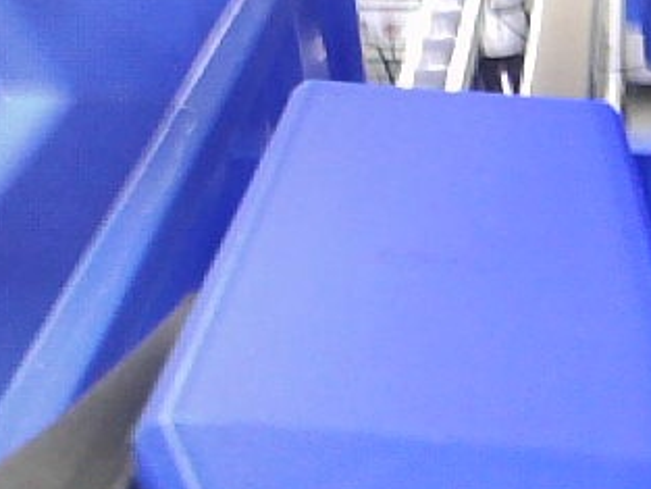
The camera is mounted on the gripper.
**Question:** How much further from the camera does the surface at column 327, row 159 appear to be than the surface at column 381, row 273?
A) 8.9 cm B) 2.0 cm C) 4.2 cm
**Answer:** B

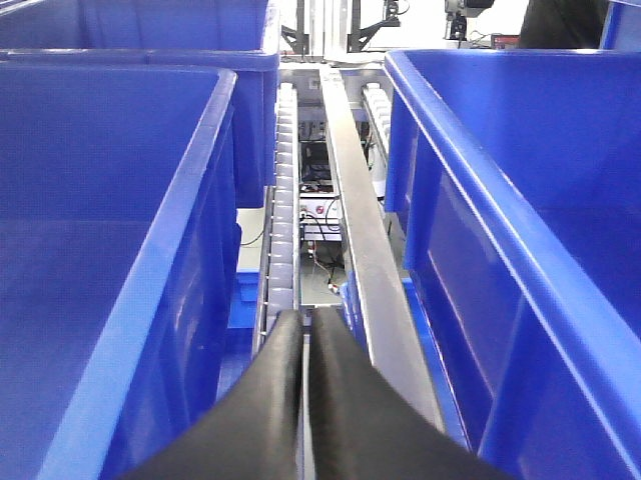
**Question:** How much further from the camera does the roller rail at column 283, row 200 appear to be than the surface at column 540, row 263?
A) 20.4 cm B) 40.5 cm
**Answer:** B

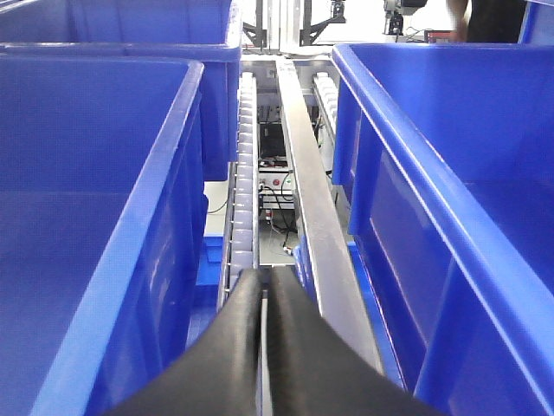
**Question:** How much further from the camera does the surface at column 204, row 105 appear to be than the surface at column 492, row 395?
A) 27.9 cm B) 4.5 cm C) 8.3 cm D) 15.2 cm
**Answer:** A

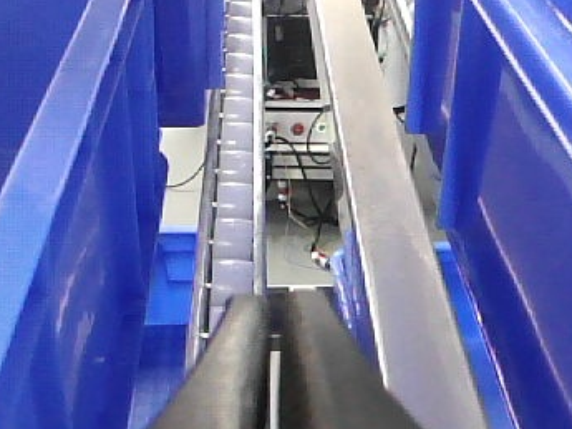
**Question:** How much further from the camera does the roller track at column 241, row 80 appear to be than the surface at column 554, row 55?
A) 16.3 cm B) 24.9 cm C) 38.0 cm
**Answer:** C

